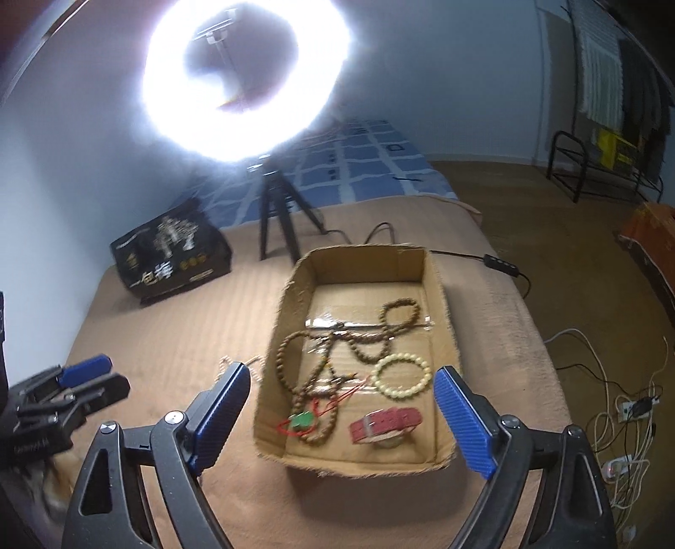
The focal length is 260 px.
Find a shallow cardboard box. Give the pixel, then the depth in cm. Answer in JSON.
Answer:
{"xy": [433, 270], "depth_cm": 28.8}

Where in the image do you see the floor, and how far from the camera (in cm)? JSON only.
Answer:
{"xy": [562, 281], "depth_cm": 67.9}

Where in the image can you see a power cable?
[485, 258]

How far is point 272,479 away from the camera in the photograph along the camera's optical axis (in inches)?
8.39

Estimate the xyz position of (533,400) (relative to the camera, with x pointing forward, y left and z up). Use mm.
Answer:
(216, -222, -123)

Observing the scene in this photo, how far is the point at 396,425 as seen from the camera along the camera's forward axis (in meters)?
0.183

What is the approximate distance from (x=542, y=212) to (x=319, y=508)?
1427 millimetres

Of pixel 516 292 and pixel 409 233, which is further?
pixel 409 233

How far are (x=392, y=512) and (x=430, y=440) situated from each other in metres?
0.083

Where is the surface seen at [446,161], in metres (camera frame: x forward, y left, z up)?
(1.446, -0.699, 0.868)

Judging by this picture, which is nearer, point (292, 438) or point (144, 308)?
point (292, 438)

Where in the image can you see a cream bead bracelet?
(400, 375)

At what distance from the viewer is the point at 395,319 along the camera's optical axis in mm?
317

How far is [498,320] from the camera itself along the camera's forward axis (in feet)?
0.972

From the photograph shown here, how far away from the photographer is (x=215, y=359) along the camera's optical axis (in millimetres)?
327

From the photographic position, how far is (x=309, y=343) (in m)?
0.315

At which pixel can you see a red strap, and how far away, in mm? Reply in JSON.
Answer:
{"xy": [386, 425], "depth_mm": 184}

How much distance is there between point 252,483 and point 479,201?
133.0 cm

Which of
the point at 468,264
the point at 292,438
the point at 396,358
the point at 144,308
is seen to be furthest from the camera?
the point at 144,308

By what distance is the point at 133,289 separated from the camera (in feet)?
1.311

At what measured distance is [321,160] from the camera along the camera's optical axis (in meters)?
0.816

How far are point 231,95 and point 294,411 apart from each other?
38.5 cm
